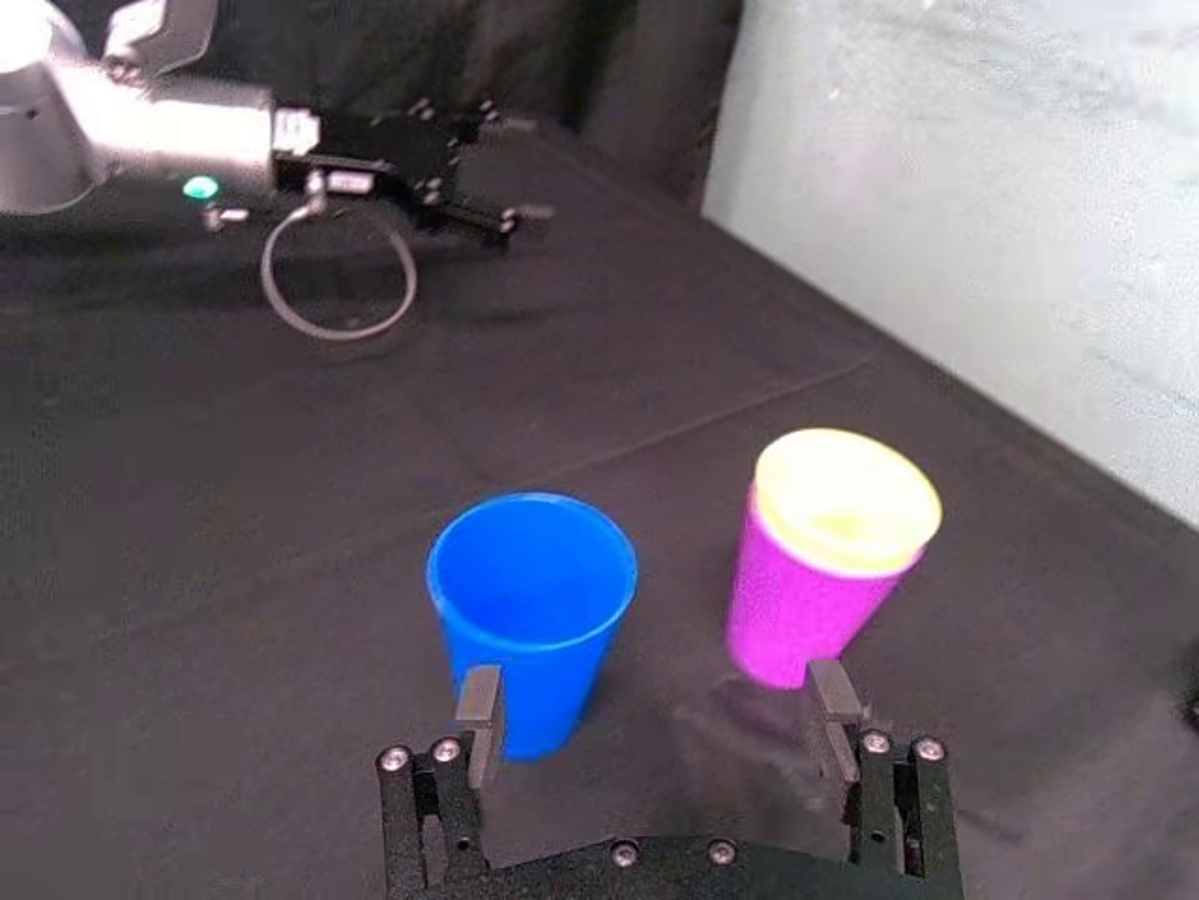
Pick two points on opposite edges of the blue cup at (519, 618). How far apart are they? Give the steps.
True size ≈ 6.0 cm
Edge pixels: (426, 577), (605, 657)
Apparent size = √((605 - 426)² + (657 - 577)²) = 196 px
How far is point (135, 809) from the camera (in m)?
0.236
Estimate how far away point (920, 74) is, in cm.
75.3
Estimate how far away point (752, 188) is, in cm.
99.3
